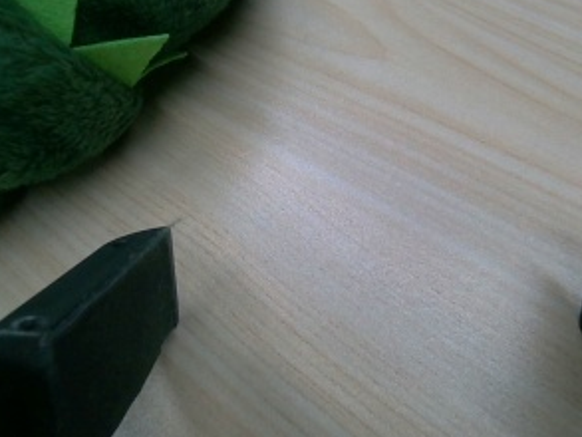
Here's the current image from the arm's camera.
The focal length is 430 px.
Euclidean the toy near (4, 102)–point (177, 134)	4.2 centimeters
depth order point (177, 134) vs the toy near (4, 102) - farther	Point (177, 134)
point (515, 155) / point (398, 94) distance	3.8 centimeters
